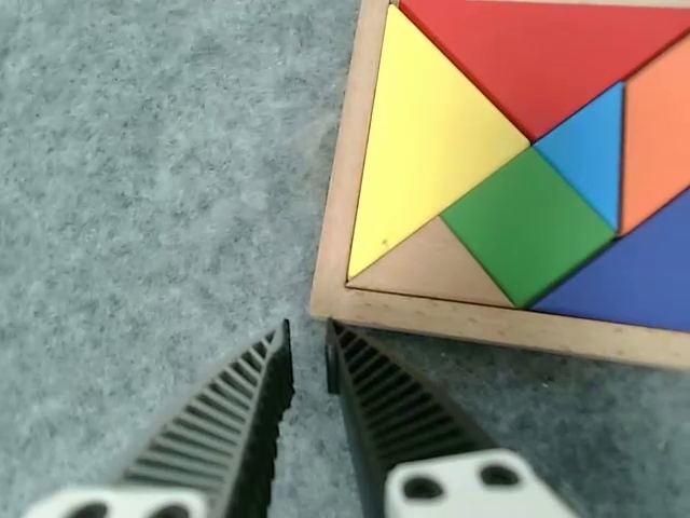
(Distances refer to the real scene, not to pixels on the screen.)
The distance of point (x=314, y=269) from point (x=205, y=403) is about 60 mm.
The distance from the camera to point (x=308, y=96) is 157 mm.
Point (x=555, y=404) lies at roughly 132 mm from the camera.
